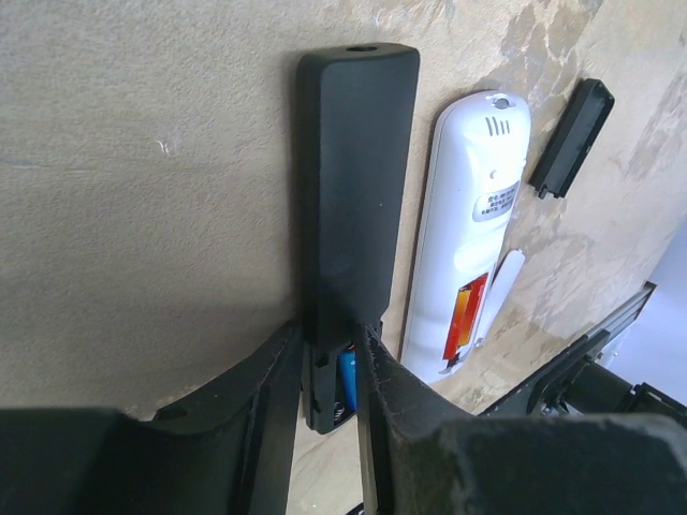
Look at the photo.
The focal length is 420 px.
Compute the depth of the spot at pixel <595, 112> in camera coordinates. 21.4cm.
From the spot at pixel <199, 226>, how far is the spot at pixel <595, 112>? It comes to 20.9cm.
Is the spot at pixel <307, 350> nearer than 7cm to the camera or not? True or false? False
